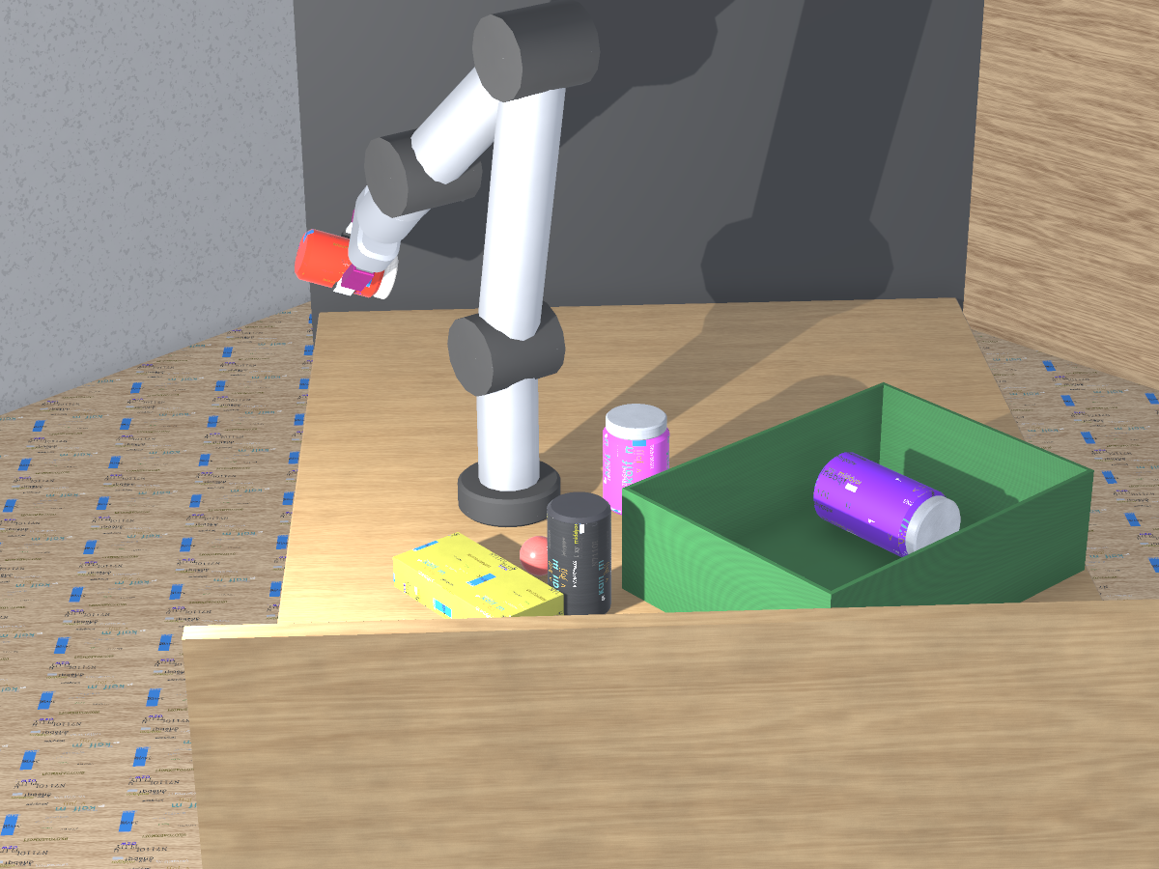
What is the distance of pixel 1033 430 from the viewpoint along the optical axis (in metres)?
5.032

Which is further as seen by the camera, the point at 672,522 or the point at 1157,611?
the point at 672,522

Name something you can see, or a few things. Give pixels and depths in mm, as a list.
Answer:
- box [471,582]: 2495 mm

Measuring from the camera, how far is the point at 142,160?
5.200 m

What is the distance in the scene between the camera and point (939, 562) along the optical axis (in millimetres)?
2402

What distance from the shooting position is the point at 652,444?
2.662 meters

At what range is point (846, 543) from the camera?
8.657 ft

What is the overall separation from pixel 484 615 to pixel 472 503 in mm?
268

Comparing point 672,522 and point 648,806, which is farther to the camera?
point 672,522

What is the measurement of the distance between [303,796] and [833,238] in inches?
61.68

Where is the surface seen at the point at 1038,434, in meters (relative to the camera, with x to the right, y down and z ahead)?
(0.959, -0.001, 5.015)

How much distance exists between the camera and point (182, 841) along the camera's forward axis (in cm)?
372.7

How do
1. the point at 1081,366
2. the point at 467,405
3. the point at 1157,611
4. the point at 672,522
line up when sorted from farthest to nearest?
the point at 1081,366, the point at 467,405, the point at 672,522, the point at 1157,611

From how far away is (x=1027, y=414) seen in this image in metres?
5.100

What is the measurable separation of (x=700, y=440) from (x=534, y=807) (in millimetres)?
1050

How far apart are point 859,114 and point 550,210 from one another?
2.490 feet

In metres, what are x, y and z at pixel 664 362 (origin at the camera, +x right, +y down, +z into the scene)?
(0.110, -0.092, 3.086)

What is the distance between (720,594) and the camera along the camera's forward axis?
7.971 ft
